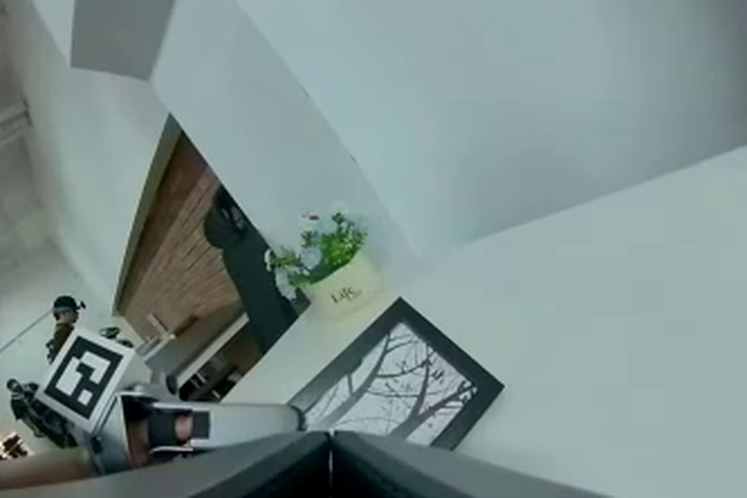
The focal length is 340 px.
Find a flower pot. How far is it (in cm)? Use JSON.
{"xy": [337, 294], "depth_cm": 57.0}
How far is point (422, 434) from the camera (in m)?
0.230
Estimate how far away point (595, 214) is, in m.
0.355
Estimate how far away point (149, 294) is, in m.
2.825
